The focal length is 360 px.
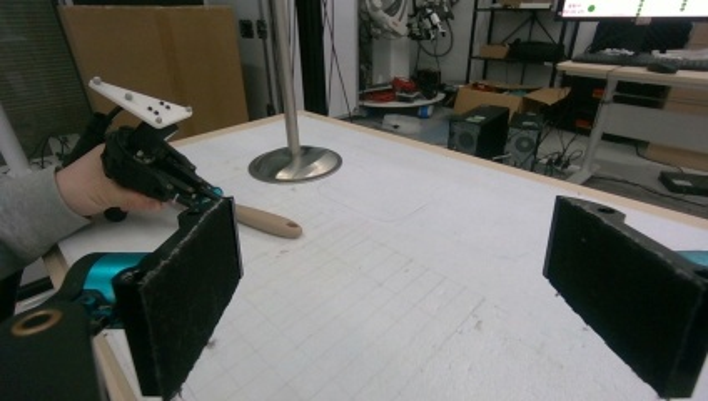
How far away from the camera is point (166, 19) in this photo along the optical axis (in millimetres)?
1835

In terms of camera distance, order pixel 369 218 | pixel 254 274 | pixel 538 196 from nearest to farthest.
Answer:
pixel 254 274
pixel 369 218
pixel 538 196

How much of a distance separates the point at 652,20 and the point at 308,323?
1873 mm

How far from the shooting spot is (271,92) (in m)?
2.742

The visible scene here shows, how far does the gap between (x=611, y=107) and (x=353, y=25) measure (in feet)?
6.072

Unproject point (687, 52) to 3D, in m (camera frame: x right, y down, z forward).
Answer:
(1.296, -0.573, 1.405)

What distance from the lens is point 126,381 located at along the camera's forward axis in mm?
251

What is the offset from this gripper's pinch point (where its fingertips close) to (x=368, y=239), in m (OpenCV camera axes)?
(0.007, 0.036, 0.280)

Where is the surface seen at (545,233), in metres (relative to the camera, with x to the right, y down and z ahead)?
(0.209, 0.036, 0.394)

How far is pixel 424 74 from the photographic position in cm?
365.7

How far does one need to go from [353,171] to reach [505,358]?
353mm

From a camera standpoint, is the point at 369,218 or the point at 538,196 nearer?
the point at 369,218

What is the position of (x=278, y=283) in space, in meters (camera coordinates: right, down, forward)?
(-0.070, 0.077, 0.336)

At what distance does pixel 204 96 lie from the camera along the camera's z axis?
2088mm

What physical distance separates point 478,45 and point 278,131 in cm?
348.7

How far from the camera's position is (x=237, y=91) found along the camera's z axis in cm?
220.5

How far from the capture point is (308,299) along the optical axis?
316mm

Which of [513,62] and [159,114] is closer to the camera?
[159,114]

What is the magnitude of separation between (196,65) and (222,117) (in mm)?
323

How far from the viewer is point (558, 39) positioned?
3.187m

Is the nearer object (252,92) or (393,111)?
(252,92)

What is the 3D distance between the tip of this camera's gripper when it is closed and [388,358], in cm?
18.5

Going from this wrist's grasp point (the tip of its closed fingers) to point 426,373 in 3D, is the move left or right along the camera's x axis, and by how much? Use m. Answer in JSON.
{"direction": "right", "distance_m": 0.042}

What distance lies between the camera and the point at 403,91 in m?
3.441

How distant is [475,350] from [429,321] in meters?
0.040

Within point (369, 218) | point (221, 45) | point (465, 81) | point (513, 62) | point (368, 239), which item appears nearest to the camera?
point (368, 239)

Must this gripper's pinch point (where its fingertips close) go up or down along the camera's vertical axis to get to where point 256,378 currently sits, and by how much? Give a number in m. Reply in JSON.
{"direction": "down", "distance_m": 0.117}
